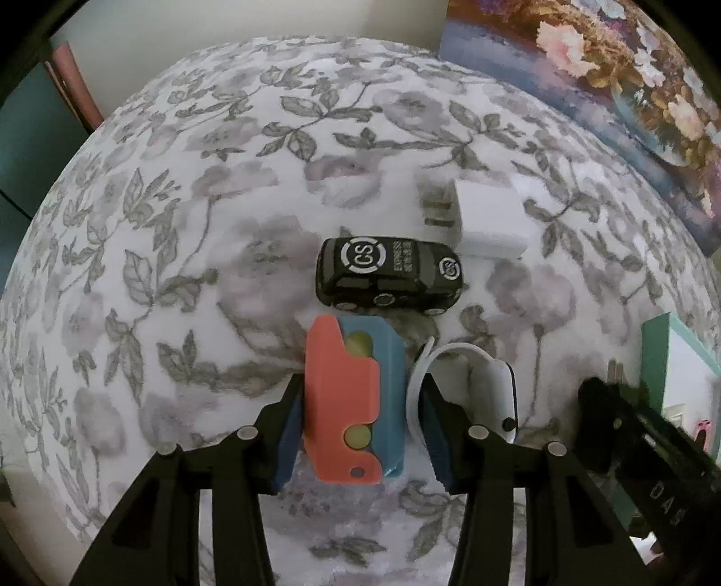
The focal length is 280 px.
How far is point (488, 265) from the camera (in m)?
0.146
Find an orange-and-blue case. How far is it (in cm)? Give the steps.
Position in the image: (349, 389)
Opposite edges: (304, 398), (404, 400)
Span in pixels = sqrt((404 - 304)^2 + (400 - 398)^2) = 100 px
Actual span ≈ 4.0 cm
Depth = focal length * actual span / span in pixels = 280 * 4.0 / 100 = 11.2 cm
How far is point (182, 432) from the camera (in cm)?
11.6
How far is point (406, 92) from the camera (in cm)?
20.0
